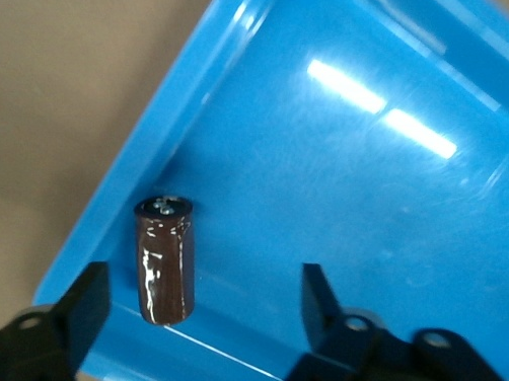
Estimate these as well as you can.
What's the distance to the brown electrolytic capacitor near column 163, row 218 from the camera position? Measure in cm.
17.2 cm
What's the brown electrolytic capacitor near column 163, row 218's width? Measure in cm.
2.6 cm
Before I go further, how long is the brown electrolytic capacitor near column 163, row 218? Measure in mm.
59 mm
